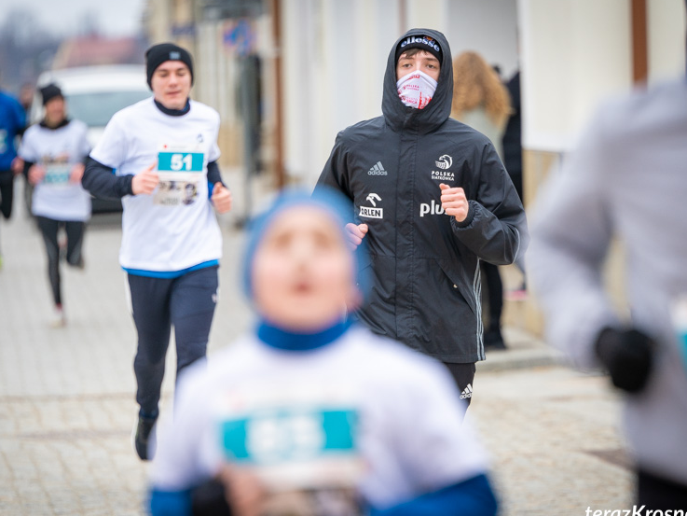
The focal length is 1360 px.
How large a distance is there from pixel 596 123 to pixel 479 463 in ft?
2.39

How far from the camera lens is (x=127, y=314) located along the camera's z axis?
13.0 m

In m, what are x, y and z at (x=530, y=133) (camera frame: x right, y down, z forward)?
(1.47, -0.98, 10.73)

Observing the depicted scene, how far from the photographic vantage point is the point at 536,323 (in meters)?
10.7

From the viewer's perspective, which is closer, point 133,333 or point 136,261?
point 136,261

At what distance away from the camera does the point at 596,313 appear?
2634 mm

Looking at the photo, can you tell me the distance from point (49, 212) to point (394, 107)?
7609mm

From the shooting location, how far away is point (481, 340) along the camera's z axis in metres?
5.15

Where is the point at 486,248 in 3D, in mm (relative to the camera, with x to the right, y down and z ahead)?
(524, -34, 5000)

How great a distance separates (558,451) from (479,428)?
0.69 meters

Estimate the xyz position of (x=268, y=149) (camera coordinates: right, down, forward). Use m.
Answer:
(-1.88, -2.72, 34.23)

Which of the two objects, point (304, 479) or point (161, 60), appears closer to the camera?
point (304, 479)

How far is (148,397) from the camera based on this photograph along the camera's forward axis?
22.0ft

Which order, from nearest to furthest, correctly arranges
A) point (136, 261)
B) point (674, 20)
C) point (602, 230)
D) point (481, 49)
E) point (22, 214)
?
point (602, 230)
point (136, 261)
point (674, 20)
point (481, 49)
point (22, 214)

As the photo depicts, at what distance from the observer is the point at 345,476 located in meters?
2.24

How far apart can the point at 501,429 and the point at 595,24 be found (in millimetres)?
3380

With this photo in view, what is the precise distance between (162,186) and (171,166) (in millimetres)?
111

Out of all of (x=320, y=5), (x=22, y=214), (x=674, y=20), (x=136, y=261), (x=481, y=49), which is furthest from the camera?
(x=22, y=214)

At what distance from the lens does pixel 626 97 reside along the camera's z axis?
104 inches

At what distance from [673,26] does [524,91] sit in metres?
2.20

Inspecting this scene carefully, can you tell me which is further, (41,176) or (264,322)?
(41,176)

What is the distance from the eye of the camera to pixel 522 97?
441 inches

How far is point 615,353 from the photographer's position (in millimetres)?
2499
